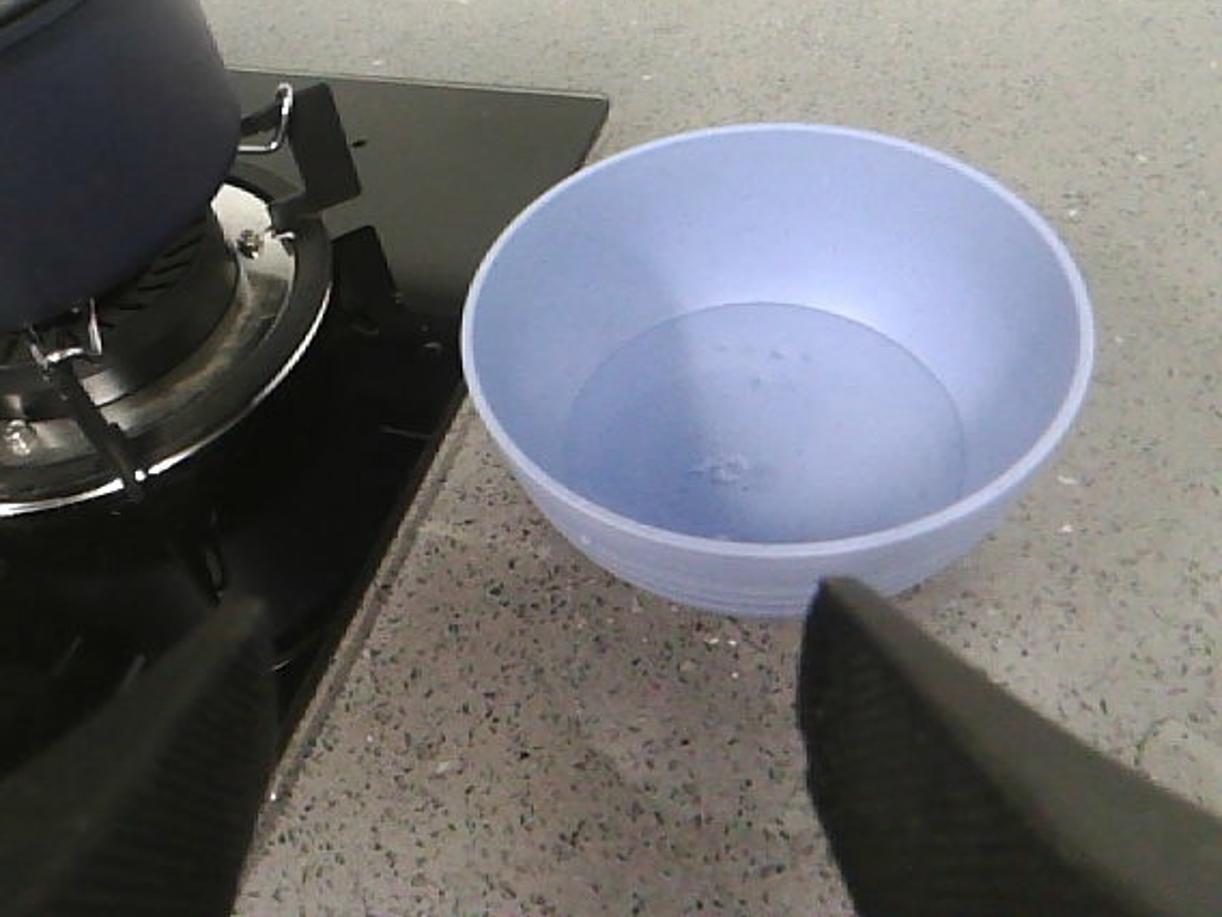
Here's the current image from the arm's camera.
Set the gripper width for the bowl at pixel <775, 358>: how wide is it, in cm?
13.9cm.
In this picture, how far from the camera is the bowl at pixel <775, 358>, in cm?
31.6cm.
